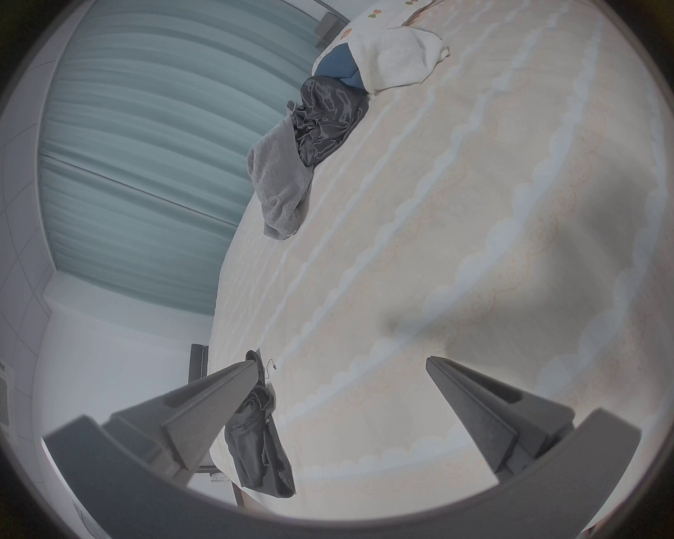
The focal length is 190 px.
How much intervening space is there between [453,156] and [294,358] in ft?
0.882

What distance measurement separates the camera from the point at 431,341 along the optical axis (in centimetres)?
10.5

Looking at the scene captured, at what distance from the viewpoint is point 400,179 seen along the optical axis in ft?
0.524

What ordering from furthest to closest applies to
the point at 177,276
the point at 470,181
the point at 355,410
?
the point at 177,276 > the point at 355,410 > the point at 470,181

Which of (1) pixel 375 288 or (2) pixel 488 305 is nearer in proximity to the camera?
(2) pixel 488 305

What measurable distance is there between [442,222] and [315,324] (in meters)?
0.162

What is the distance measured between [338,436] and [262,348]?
8.53 inches

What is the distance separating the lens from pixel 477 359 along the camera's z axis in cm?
8.0

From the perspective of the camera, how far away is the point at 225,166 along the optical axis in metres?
1.140

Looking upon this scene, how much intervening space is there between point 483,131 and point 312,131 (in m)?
0.285

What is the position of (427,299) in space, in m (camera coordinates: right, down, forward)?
(0.060, 0.020, 0.116)

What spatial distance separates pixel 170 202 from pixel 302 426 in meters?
1.792

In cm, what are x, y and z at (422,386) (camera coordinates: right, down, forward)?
(5.4, 7.4, 10.0)

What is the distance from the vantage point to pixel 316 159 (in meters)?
0.320

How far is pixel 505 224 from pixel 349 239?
0.141 metres

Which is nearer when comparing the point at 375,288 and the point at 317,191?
the point at 375,288

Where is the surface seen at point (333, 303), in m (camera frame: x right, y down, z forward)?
(-0.003, 0.035, 0.189)

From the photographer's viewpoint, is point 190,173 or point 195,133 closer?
point 195,133

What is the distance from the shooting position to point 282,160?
0.988ft

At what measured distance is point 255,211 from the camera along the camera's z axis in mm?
755

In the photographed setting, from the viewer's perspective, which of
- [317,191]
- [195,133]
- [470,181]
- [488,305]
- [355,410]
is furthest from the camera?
[195,133]

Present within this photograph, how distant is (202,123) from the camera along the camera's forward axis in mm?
873

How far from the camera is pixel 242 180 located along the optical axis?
49.55 inches
